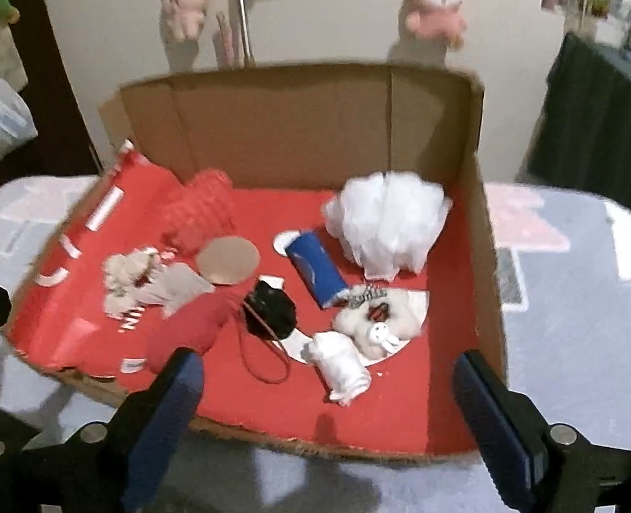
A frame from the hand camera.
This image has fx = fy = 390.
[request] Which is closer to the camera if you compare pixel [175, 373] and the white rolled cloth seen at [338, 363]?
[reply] Pixel [175, 373] sits closer.
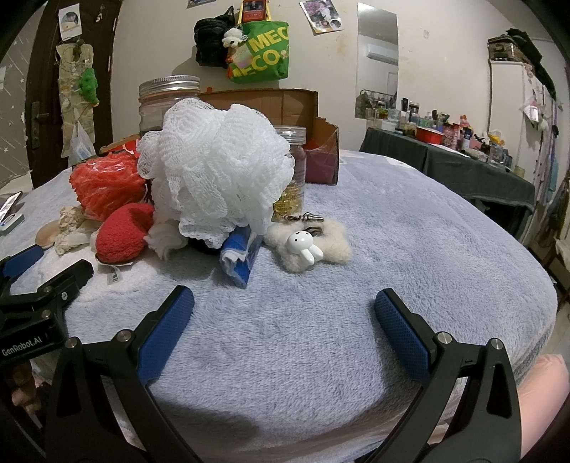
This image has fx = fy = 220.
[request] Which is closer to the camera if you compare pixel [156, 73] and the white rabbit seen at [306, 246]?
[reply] The white rabbit seen at [306, 246] sits closer.
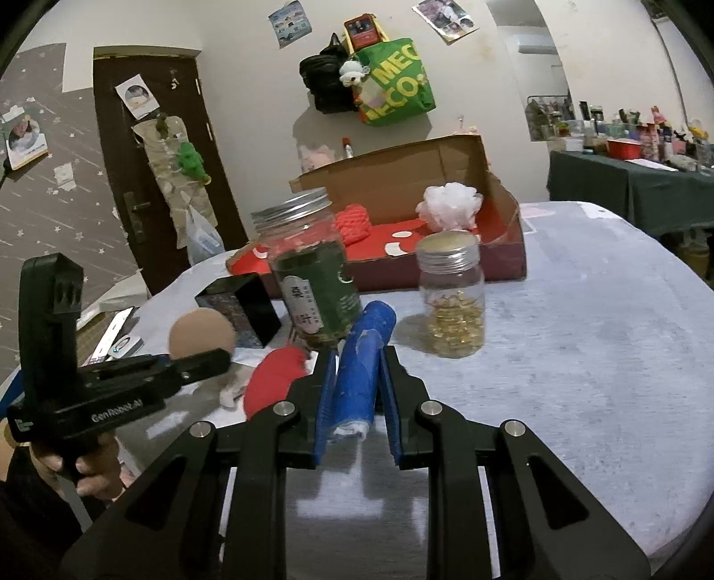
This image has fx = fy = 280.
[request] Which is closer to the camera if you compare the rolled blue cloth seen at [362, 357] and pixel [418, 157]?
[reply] The rolled blue cloth seen at [362, 357] sits closer.
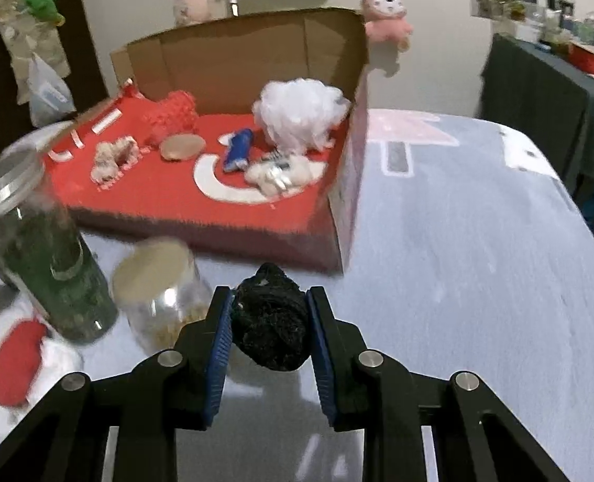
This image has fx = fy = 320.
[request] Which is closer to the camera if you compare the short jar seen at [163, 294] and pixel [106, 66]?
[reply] The short jar seen at [163, 294] sits closer.
